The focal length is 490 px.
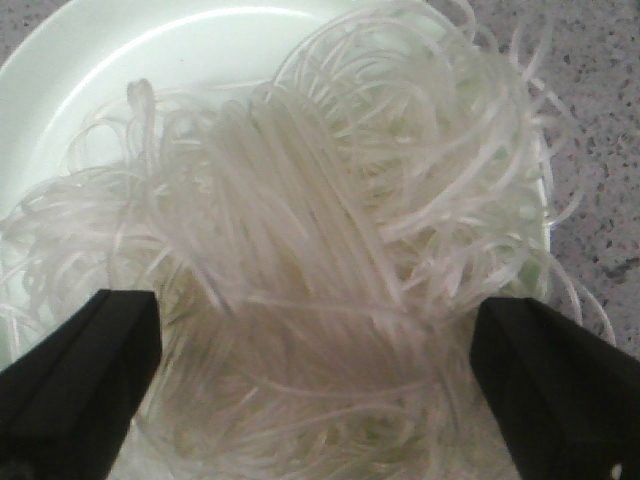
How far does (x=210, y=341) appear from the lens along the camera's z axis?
0.404 feet

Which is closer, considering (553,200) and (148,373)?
(148,373)

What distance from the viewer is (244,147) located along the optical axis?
13.6 cm

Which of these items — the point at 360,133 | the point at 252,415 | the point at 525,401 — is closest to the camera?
the point at 525,401

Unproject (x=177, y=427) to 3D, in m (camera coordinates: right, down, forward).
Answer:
(-0.037, 0.054, 0.128)

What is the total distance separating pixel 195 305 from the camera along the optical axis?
0.125 metres

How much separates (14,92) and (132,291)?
9.8 cm

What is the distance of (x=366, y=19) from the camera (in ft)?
0.552

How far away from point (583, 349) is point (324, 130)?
85mm

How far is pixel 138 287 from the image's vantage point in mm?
132

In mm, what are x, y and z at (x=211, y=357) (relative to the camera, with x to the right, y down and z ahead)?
(-27, 35, 123)

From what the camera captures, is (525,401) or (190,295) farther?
(190,295)

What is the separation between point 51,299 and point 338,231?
0.090 metres

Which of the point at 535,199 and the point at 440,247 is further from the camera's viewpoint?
the point at 535,199

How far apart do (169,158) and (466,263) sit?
9.2 cm

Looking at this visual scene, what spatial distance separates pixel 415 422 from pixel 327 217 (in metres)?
0.059

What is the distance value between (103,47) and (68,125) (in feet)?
0.095

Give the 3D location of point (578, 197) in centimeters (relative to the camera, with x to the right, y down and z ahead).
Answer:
(8.9, -0.7, 17.0)

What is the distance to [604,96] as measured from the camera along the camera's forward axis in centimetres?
17.6

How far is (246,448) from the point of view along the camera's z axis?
121mm

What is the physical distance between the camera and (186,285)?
127mm

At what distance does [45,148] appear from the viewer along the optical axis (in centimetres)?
16.7

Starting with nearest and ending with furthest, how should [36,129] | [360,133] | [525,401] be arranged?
[525,401], [360,133], [36,129]
